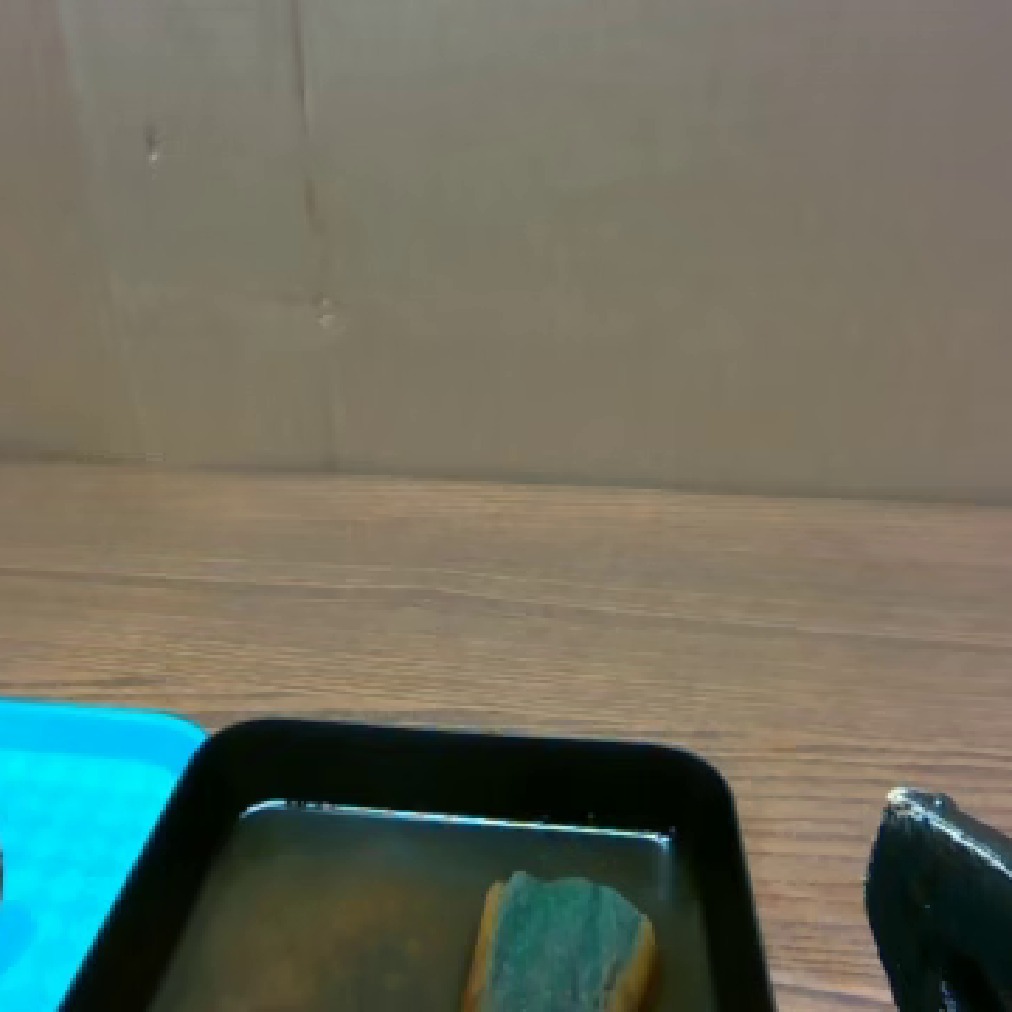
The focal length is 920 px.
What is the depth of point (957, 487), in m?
0.583
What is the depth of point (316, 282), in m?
0.598
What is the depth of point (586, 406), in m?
0.604
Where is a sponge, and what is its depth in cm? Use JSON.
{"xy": [563, 951], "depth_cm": 25.5}
